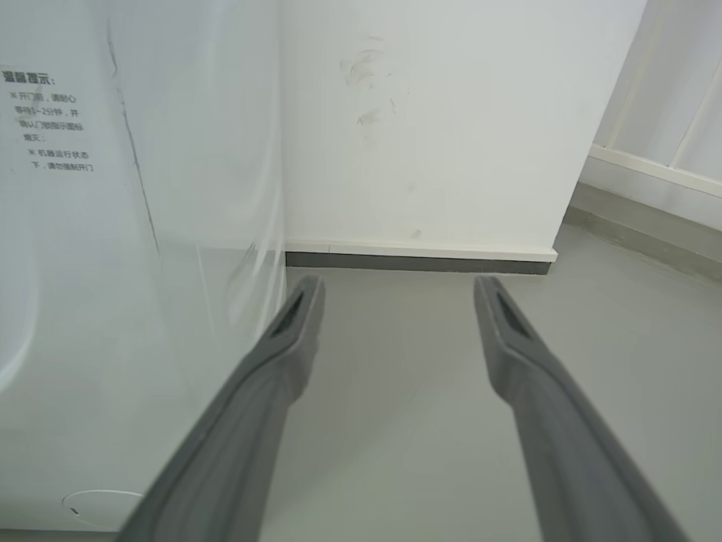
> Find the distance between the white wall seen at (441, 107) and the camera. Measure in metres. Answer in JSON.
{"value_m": 0.78}
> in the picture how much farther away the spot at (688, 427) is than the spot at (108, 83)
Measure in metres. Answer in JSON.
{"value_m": 0.44}
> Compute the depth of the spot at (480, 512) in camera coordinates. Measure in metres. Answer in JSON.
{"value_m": 0.51}
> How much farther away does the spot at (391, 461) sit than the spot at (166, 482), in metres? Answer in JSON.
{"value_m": 0.51}
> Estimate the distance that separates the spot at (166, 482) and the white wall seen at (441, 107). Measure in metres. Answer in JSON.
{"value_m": 0.83}
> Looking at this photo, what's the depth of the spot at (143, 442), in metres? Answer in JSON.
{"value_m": 0.35}
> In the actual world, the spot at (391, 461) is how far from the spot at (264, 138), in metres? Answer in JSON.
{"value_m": 0.52}
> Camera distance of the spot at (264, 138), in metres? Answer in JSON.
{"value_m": 0.57}
